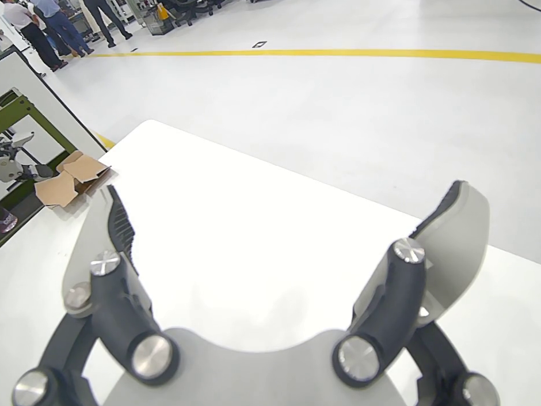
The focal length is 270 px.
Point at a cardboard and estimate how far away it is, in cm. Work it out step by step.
Position in the image: (82, 172)
Edge pixels: (43, 202), (94, 159)
Size in pixels = √((94 − 43)² + (202 − 159)²) = 67 px
Actual size ≈ 13.8 cm
Depth = focal length × actual size / size in pixels = 270 × 13.8 / 67 = 55.6 cm
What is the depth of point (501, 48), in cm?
146.3
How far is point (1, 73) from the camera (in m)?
1.226
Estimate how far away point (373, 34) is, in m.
2.035
